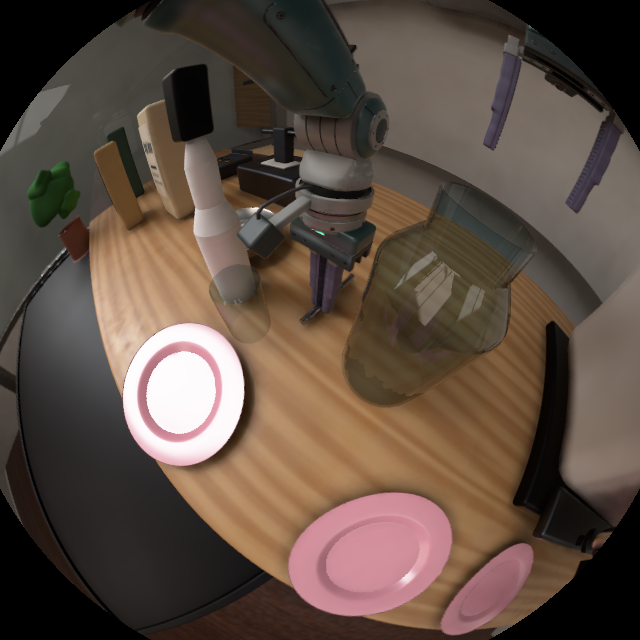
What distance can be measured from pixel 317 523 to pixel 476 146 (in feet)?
4.549

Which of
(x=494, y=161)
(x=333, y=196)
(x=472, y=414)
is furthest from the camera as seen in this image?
(x=494, y=161)

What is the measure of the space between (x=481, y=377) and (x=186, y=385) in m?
0.435

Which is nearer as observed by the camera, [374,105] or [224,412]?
[374,105]

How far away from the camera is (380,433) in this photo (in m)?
0.233

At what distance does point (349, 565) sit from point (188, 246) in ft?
1.993

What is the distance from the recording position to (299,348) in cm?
28.9

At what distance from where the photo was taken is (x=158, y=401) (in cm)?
22.5

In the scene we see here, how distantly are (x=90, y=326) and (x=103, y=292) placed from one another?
0.109m

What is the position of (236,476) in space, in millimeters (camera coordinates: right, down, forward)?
(-97, 181, 194)

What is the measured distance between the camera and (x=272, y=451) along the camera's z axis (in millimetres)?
216

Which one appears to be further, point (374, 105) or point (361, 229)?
point (361, 229)

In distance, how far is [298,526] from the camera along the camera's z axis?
0.546 feet

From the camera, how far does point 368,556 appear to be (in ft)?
0.458

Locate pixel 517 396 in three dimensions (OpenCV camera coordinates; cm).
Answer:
(34.4, 13.3, 25.2)

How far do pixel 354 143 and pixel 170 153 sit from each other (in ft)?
1.610

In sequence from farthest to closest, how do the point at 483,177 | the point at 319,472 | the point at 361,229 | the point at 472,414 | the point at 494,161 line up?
the point at 483,177 > the point at 494,161 > the point at 472,414 > the point at 319,472 > the point at 361,229

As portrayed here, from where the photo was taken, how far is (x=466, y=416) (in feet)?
0.790

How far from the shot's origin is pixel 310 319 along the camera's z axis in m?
0.314

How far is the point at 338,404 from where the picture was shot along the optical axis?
251 millimetres

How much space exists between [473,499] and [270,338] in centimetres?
37.7

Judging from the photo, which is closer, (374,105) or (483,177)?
(374,105)

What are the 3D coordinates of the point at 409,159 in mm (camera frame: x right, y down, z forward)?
(600, -1075, 1097)
